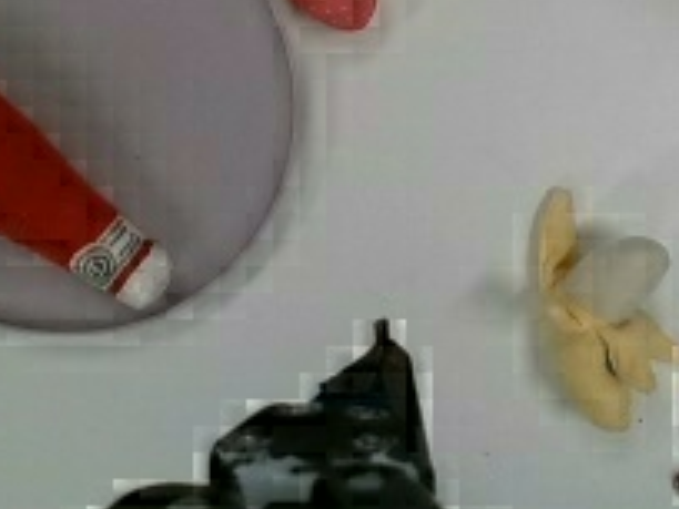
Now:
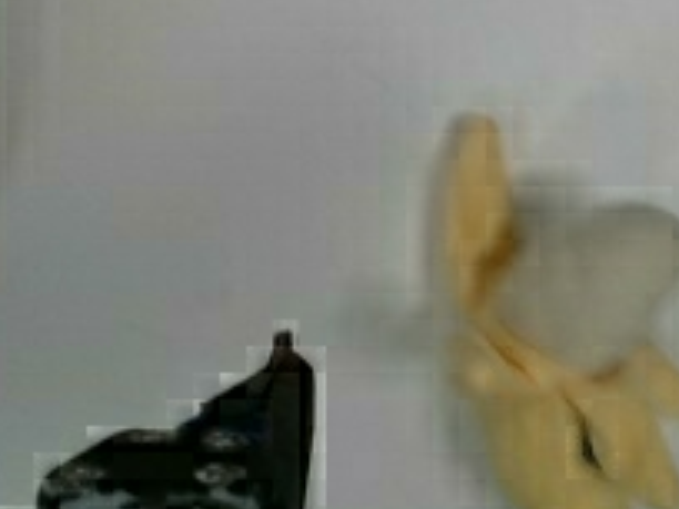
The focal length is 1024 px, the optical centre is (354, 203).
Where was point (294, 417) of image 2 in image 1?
on the gripper
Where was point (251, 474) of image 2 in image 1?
on the gripper
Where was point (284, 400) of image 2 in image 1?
on the gripper
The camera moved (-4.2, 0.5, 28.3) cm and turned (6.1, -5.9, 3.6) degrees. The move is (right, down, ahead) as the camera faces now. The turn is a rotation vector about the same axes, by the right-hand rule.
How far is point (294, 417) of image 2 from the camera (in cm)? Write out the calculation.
Match in image 1: it moves with the camera, so can't triangulate
Depth ≈ 13.3 cm
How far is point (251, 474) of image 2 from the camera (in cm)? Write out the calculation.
Match in image 1: it moves with the camera, so can't triangulate
Depth ≈ 11.5 cm
